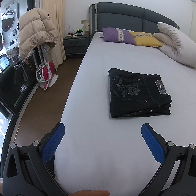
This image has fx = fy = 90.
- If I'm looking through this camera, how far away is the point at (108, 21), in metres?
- 1.175 metres.
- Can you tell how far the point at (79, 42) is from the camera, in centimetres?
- 130.4 centimetres.
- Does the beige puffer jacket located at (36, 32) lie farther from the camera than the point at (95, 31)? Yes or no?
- No.
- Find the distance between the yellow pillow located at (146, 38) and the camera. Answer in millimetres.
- 839 millimetres.
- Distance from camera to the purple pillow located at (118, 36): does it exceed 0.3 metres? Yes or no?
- Yes.
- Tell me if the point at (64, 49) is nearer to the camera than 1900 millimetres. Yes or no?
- Yes.
